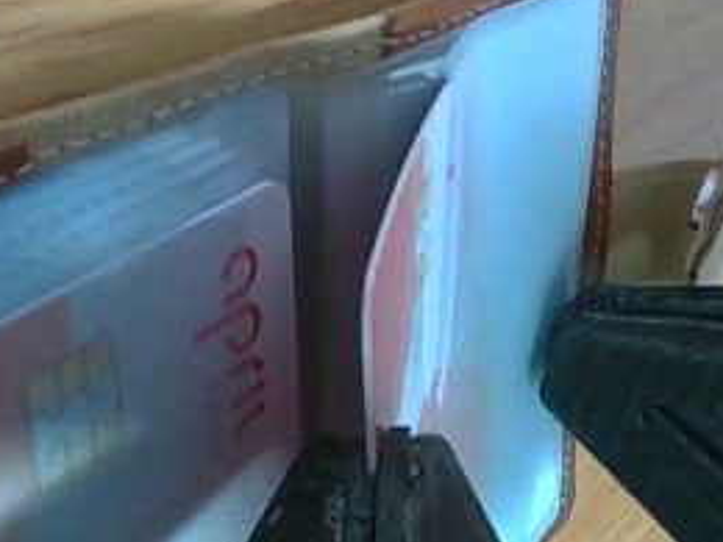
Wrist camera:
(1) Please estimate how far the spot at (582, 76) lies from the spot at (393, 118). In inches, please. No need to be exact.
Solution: 2 in
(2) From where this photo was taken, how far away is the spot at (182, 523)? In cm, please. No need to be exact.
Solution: 10 cm
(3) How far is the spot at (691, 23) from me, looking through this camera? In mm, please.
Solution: 189 mm
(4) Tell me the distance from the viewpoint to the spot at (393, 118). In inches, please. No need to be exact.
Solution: 5 in
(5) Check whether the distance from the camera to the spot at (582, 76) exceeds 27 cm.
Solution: nope
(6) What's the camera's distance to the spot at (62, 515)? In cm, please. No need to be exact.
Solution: 9 cm
